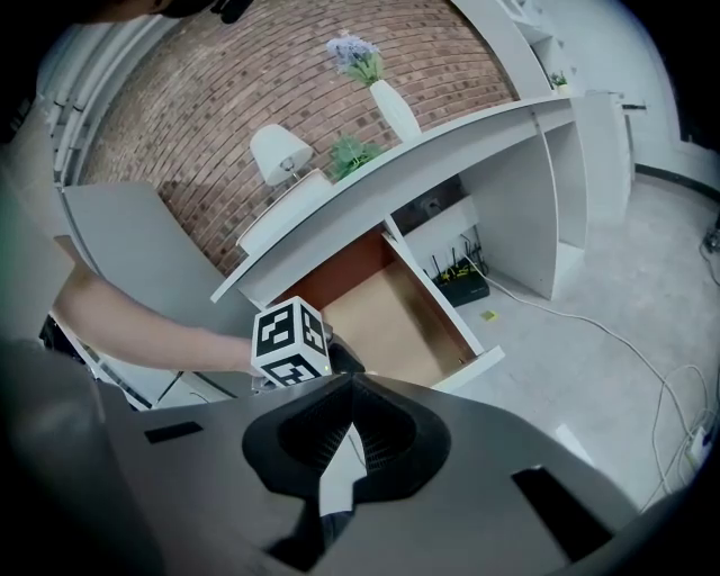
If I'm looking through this camera, how far away is the spot at 390,204?
[A] 27.7 cm [B] 120.4 cm [C] 251.0 cm [D] 57.7 cm
-> [A] 27.7 cm
is the spot at 372,213 nearer to camera compared to the spot at 380,300
[A] Yes [B] No
-> [A] Yes
Work out which of the spot at 226,251 and the spot at 348,366 is closer to the camera.
[A] the spot at 348,366 [B] the spot at 226,251
-> [A] the spot at 348,366
For this image, determine the depth of the spot at 353,234.
[A] 153.7 cm [B] 29.1 cm [C] 88.2 cm [D] 50.7 cm
-> [B] 29.1 cm
Estimate how far from the lens the spot at 404,159 is.
[A] 66.8 cm [B] 39.8 cm [C] 14.2 cm [D] 23.8 cm
-> [D] 23.8 cm
Say how far the spot at 372,213 is from the spot at 226,251.
[A] 892.9 cm [B] 406.7 cm [C] 185.2 cm [D] 84.4 cm
-> [D] 84.4 cm
Please give distance of the spot at 390,204 from the spot at 404,159.
[A] 8.0 cm [B] 16.2 cm
-> [A] 8.0 cm
